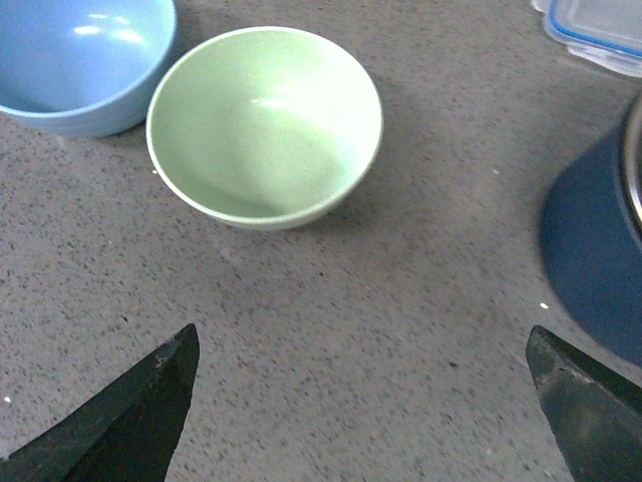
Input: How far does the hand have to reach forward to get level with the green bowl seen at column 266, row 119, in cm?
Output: 22.2
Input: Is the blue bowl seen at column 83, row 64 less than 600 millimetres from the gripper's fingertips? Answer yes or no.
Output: yes
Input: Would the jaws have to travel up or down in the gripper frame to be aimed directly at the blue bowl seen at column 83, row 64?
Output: up
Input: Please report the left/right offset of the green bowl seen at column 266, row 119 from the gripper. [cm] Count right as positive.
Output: -4.9
